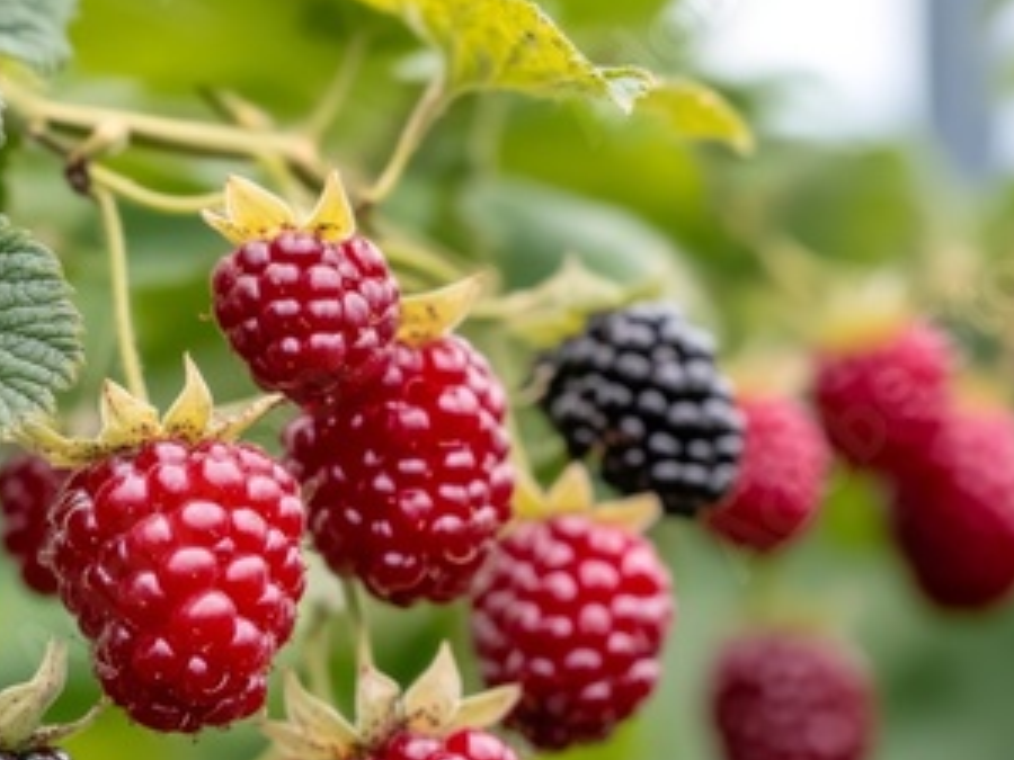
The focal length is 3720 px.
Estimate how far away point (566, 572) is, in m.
0.34
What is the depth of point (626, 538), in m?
0.35
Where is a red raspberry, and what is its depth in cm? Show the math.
Position in the image: (180, 575)
Edges: (170, 440), (194, 727)
Span in pixels = √((194 - 170)² + (727 - 440)²) = 288 px
Real span ≈ 2.2 cm
Depth = focal length · real span / span in pixels = 3720 · 2.2 / 288 = 28.4 cm
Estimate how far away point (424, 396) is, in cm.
31.3
